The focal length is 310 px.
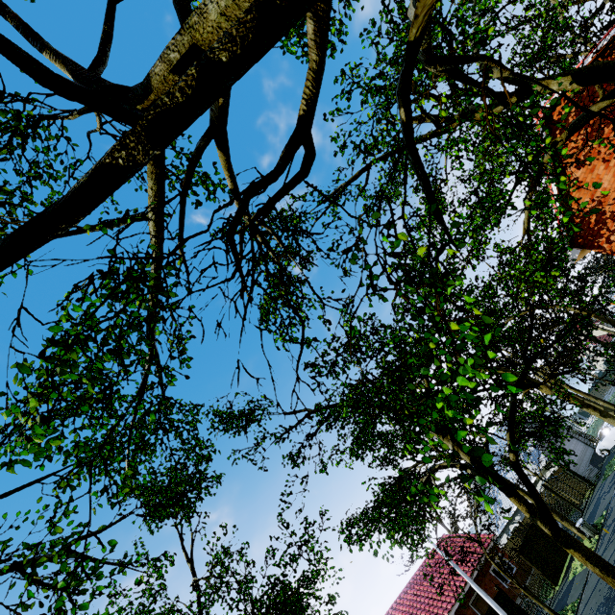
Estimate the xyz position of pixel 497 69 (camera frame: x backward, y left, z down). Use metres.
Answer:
(-8.55, -5.28, -6.62)

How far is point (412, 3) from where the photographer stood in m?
3.00

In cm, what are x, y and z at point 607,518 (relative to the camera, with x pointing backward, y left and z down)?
(-1928, -1883, 1323)

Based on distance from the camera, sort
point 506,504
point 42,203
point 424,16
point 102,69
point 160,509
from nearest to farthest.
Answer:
point 424,16, point 102,69, point 42,203, point 160,509, point 506,504

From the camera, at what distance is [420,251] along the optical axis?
11.9 feet

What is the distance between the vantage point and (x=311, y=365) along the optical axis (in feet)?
10.9

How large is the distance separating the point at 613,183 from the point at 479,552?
29171mm

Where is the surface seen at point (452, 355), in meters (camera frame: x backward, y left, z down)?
(-4.17, -1.96, 0.65)

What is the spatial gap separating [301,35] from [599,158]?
13.2 m

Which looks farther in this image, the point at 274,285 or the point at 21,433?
the point at 274,285

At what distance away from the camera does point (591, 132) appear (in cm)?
1229

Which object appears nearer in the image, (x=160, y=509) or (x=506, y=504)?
(x=160, y=509)

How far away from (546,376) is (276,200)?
4155cm

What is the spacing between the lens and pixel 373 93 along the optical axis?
782 centimetres

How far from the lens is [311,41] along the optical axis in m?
2.70

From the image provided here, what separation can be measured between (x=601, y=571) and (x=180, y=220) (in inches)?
543

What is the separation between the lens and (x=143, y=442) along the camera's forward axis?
33.2 ft

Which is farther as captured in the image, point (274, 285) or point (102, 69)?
point (274, 285)

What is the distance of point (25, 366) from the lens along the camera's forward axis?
9.85 ft

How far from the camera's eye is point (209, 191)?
7.53 m

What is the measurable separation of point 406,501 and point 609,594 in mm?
10781

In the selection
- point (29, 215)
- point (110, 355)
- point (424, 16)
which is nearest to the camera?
point (424, 16)

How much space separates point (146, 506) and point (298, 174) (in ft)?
44.5
